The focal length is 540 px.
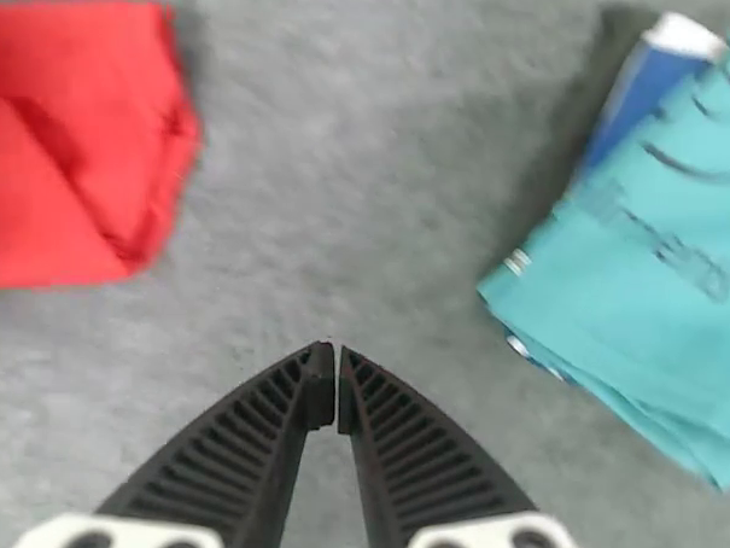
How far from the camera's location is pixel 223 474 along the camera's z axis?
88 millimetres

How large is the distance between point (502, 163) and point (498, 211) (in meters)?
0.025

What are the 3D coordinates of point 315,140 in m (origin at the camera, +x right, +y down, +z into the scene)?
(-0.025, -0.067, 0.275)

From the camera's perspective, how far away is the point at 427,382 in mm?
289

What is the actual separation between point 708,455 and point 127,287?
0.900ft

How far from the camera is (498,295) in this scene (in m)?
0.254

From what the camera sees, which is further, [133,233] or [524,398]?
[524,398]

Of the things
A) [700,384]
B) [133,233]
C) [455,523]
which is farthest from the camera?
[133,233]

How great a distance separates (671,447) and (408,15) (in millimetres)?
236

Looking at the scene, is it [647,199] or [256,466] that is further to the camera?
[647,199]

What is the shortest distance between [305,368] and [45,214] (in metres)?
0.182

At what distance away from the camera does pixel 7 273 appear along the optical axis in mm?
250

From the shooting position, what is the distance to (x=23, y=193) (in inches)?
9.58

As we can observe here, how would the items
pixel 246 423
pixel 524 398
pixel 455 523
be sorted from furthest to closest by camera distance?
pixel 524 398 > pixel 246 423 > pixel 455 523

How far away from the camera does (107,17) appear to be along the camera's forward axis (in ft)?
0.772

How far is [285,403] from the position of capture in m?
0.113

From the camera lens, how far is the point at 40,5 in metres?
0.234

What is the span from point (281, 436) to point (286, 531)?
208 mm

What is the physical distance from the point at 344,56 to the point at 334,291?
0.391 feet

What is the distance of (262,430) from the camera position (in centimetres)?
10.4

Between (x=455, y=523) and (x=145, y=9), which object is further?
(x=145, y=9)

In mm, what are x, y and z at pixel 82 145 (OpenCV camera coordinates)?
(-127, -58, 248)

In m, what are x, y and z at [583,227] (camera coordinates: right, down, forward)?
(0.098, -0.021, 0.244)
